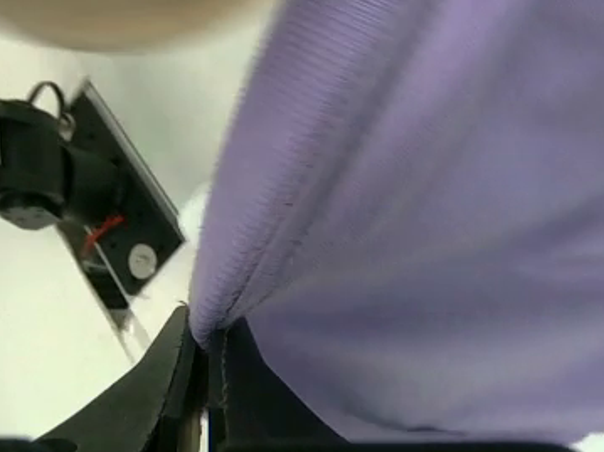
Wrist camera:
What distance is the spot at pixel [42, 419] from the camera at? ~0.613 m
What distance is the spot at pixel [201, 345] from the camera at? ~0.113 m
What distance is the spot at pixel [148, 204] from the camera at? ~0.561 m
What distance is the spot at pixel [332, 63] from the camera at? ~0.110 m
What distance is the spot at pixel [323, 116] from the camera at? ~0.109 m
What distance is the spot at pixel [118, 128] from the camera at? ~0.593 m
